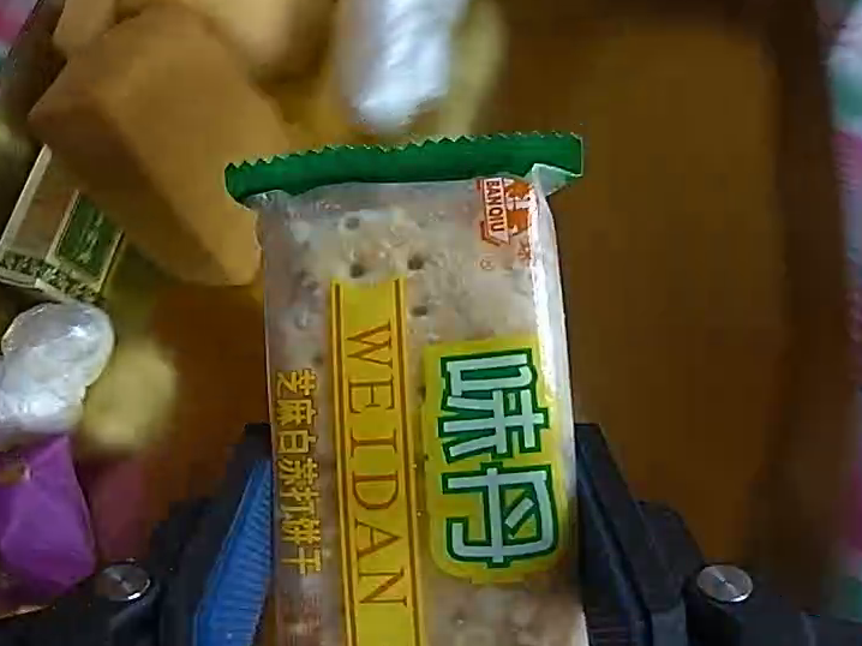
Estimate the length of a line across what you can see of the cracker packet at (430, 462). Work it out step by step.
Real size ≈ 4.4 cm
Opposite edges: (275, 467), (574, 459)
Apparent size = √((574 − 275)² + (467 − 459)²) = 299 px
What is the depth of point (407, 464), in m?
0.10
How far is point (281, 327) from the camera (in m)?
0.11
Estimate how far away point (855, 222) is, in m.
0.19
